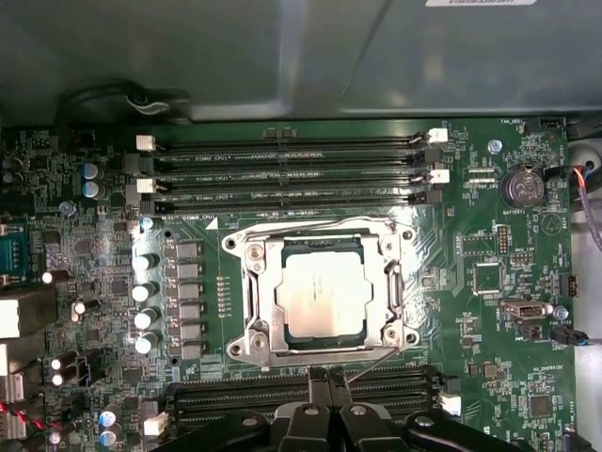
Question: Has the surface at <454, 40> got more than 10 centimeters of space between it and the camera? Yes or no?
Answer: yes

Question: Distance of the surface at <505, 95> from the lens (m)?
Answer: approx. 0.177 meters

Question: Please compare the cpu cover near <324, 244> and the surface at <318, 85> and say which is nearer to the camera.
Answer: the surface at <318, 85>

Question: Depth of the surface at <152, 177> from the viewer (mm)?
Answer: approx. 187 millimeters

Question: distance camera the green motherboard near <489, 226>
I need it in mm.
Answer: approx. 205 millimeters

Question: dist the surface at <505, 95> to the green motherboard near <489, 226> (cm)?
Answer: approx. 6.9 centimeters

